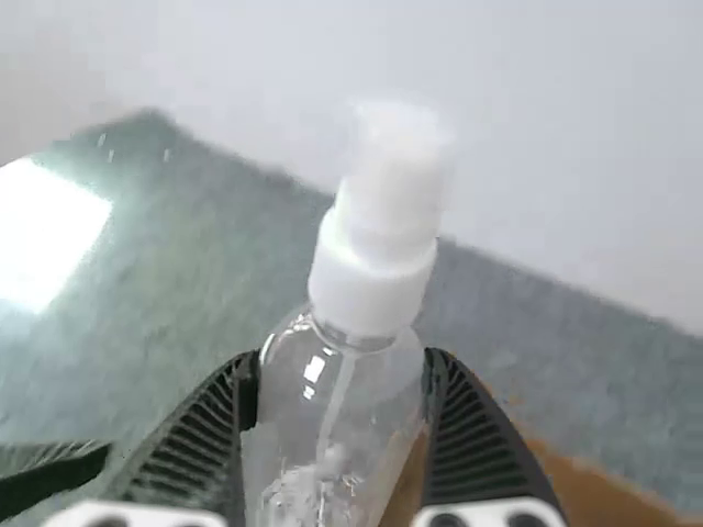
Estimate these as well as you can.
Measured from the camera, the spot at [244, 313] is 461 millimeters away.
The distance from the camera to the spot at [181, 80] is 678 millimeters.
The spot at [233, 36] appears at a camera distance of 583 millimeters.
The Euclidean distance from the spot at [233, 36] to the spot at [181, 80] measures 135 millimeters.
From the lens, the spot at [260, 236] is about 539 millimeters away.
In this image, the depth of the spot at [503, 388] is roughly 437 millimeters.
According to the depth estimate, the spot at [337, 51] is 522 millimeters from the camera.
